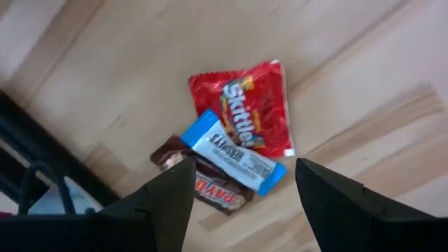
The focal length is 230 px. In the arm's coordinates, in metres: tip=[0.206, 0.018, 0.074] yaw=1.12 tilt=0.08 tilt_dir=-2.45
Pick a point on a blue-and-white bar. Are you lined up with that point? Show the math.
Blue-and-white bar: pixel (233, 152)
Going straight down, the gripper lands at: (246, 123)
Error right in the image ≈ -0.009 m
Error up in the image ≈ -0.021 m
Image right, in the arm's axes = (cos(yaw), sin(yaw)) = (cos(1.12), sin(1.12)) = (0.436, 0.900)
Image up, in the arm's axes = (-sin(yaw), cos(yaw)) = (-0.900, 0.436)
Move = error right × image right + error up × image up = -0.009 × (0.436, 0.900) + (-0.021) × (-0.900, 0.436) = (0.015, -0.017) m
Goal = tip + move = (0.206, 0.018) + (0.015, -0.017) = (0.221, 0.001) m
Distance to move = √(0.015² + (-0.017)²) = 0.023 m
Lined up (within 0.02 m)? 0.023 ≥ 0.02, so no
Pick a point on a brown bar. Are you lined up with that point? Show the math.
Brown bar: pixel (203, 183)
Going straight down, the gripper lands at: (246, 123)
Error right in the image ≈ -0.035 m
Error up in the image ≈ -0.050 m
Image right, in the arm's axes = (cos(yaw), sin(yaw)) = (cos(1.12), sin(1.12)) = (0.436, 0.900)
Image up, in the arm's axes = (-sin(yaw), cos(yaw)) = (-0.900, 0.436)
Move = error right × image right + error up × image up = -0.035 × (0.436, 0.900) + (-0.050) × (-0.900, 0.436) = (0.030, -0.053) m
Goal = tip + move = (0.206, 0.018) + (0.030, -0.053) = (0.236, -0.035) m
Distance to move = √(0.030² + (-0.053)²) = 0.061 m
Lined up (within 0.02 m)? 0.061 ≥ 0.02, so no
